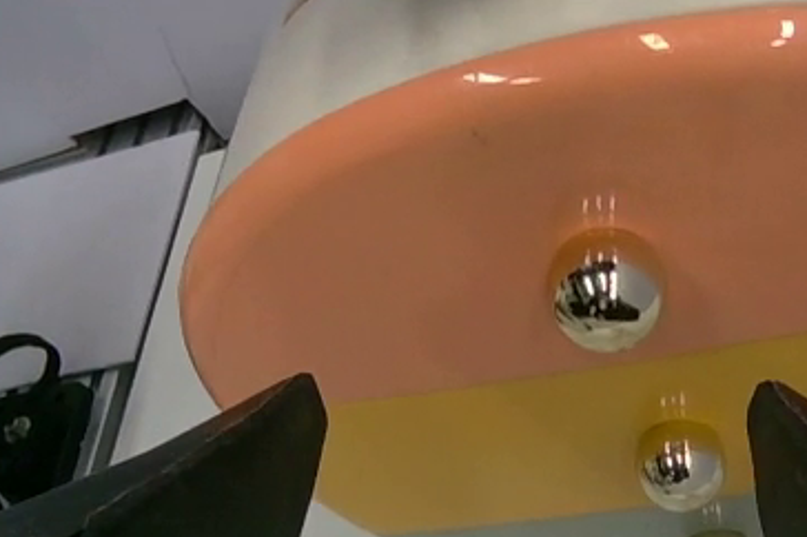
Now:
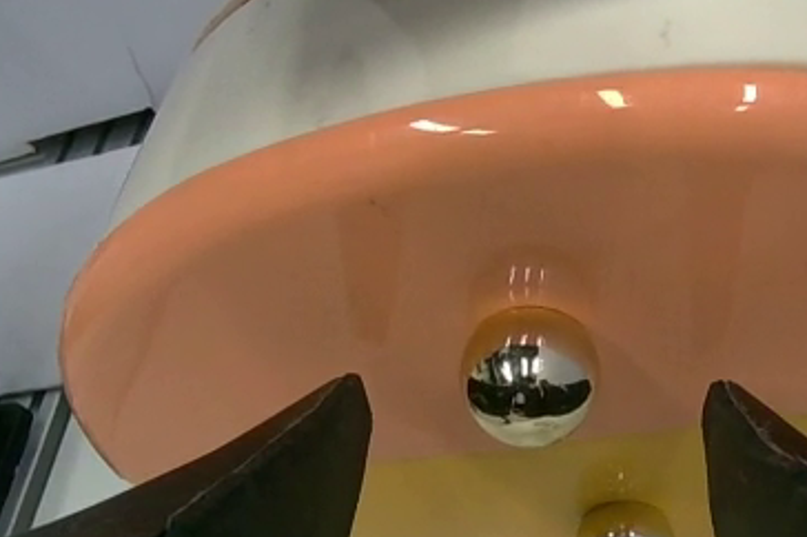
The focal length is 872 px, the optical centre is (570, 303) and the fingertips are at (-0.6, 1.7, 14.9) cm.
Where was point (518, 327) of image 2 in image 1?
[595, 246]
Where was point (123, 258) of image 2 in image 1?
[242, 206]
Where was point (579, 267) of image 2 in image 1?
[648, 191]
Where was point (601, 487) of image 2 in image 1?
[660, 401]
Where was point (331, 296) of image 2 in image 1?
[433, 225]
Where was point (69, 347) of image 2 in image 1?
[189, 294]
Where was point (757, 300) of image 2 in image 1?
[802, 216]
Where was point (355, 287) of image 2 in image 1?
[455, 216]
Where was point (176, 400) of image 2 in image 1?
[286, 331]
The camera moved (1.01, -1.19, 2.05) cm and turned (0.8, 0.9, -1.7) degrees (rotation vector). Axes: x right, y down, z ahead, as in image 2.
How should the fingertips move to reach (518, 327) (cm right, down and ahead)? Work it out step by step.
Same point in image 1: (595, 246)
Lens distortion: small
Corrected for the turn = (595, 246) rotated by (-0.8, -0.9, 1.7) degrees = (583, 259)
Shift in y = 259 - 327 = -68 px
Pixels from centre = 259 - 303 = -44 px
Depth = (focal length * move down - pixels from centre * move ahead) / shift = (872 * (-1.19) - (-44) * 2.05) / (-68) = (-1037.68 - (-90.2)) / (-68) = -947.48 / (-68) = 13.9 cm
Right of the camera = (x - centre x) * depth / focal length = (518 - 570) * 13.9 / 872 = -0.8 cm
Down from the camera = (y - centre y) * depth / focal length = (327 - 303) * 13.9 / 872 = 0.4 cm
From the fingertips = (right, down, depth) - fingertips = (-0.8, 0.4, 13.9) - (-0.6, 1.7, 14.9) = (-0.2, -1.3, -1.0) cm
Would the fingertips close on that exact spot? maybe
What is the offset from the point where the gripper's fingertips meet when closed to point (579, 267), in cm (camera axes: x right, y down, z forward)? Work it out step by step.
Same point in image 1: (648, 191)
Lens distortion: small
Corrected for the turn = (648, 191) rotated by (-0.8, -0.9, 1.7) degrees = (637, 206)
Shift in y = 206 - 267 = -61 px
Pixels from centre = 206 - 303 = -97 px
Depth = (focal length * move down - pixels from centre * move ahead) / shift = (872 * (-1.19) - (-97) * 2.05) / (-61) = (-1037.68 - (-198.85)) / (-61) = -838.83 / (-61) = 13.8 cm
Right of the camera = (x - centre x) * depth / focal length = (579 - 570) * 13.8 / 872 = 0.1 cm
Down from the camera = (y - centre y) * depth / focal length = (267 - 303) * 13.8 / 872 = -0.6 cm
From the fingertips = (right, down, depth) - fingertips = (0.1, -0.6, 13.8) - (-0.6, 1.7, 14.9) = (0.7, -2.3, -1.1) cm
Would the fingertips close on that exact spot? no
